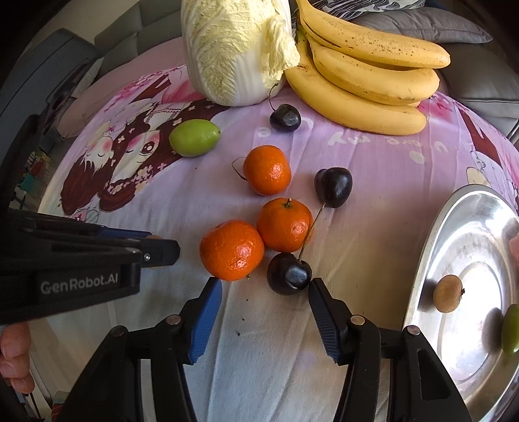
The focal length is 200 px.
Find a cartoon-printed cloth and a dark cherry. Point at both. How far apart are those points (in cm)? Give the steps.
Cartoon-printed cloth: pixel (265, 366), depth ≈ 10.4 cm
Dark cherry: pixel (289, 276), depth ≈ 10.8 cm
Gap across the image ≈ 6.2 cm
Depth gap = 10.8 - 10.4 = 0.4 cm
Distance = sqrt(gap across the image^2 + depth gap^2) = sqrt(6.2^2 + 0.4^2) = 6.2 cm
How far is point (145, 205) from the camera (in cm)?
16.7
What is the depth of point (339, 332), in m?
0.069
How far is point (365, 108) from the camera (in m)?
0.143
